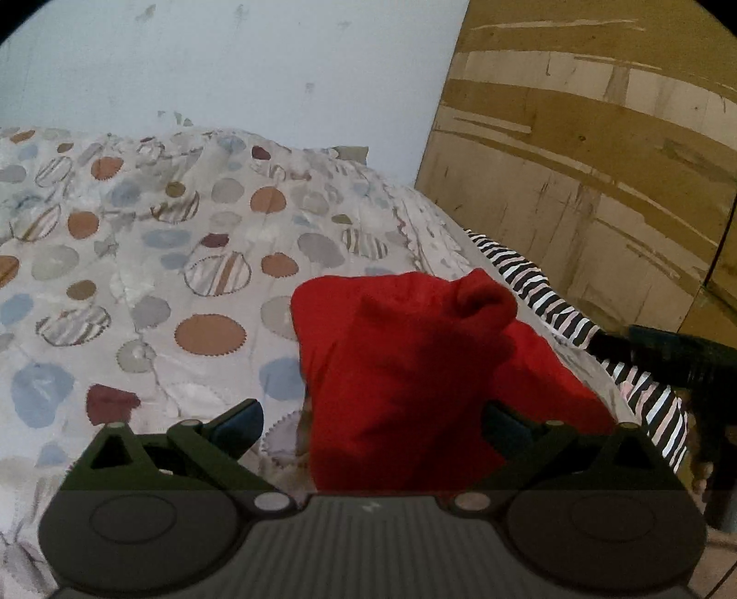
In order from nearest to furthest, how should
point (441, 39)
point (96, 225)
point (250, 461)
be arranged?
point (250, 461)
point (96, 225)
point (441, 39)

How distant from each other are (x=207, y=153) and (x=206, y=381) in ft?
1.52

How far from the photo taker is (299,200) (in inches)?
21.22

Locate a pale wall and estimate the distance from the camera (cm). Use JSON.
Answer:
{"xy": [231, 69], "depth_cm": 100.4}

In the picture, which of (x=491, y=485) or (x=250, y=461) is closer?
(x=491, y=485)

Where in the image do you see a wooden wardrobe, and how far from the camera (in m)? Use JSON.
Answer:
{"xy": [599, 161], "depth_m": 0.729}

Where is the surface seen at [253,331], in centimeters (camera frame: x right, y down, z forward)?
(-11.0, 1.1, 30.1)

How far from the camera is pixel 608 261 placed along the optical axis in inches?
29.52

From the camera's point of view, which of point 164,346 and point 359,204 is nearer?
point 164,346

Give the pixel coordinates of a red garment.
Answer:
[406,369]

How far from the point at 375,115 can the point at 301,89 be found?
358mm

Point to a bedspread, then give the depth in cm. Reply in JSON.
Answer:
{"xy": [138, 277], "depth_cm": 31.4}

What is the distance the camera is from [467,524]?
0.05m

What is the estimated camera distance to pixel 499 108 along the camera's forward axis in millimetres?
1050

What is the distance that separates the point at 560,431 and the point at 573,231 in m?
0.97

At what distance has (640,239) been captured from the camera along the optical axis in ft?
2.15

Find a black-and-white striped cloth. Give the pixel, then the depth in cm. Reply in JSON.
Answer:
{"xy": [553, 300], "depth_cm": 64.6}

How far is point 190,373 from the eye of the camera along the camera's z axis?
0.784ft

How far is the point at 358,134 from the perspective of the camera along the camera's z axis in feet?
4.48

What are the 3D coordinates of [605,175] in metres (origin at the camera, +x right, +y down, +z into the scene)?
(0.641, -0.397, 0.720)

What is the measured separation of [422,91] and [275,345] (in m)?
1.53

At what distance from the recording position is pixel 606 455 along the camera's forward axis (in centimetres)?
6.6
